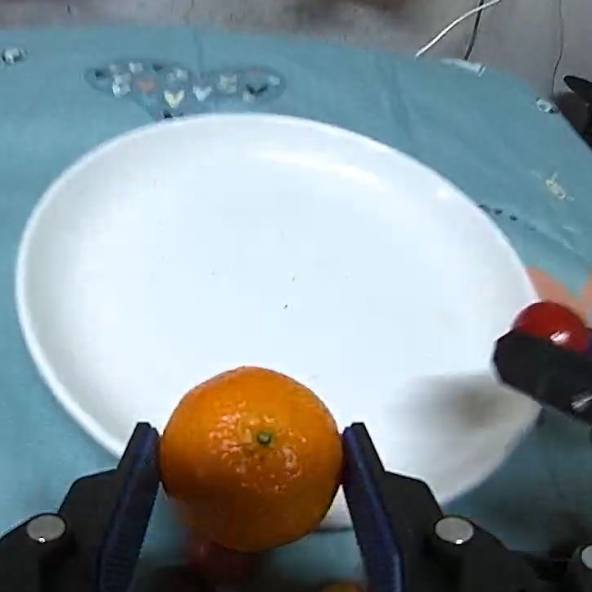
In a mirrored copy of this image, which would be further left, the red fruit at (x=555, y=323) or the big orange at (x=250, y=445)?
The red fruit
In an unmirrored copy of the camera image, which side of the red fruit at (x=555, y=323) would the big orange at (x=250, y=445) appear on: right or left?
Left
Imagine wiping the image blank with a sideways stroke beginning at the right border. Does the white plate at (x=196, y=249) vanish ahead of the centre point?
No
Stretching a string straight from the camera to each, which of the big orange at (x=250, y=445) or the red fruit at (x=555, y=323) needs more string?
The red fruit
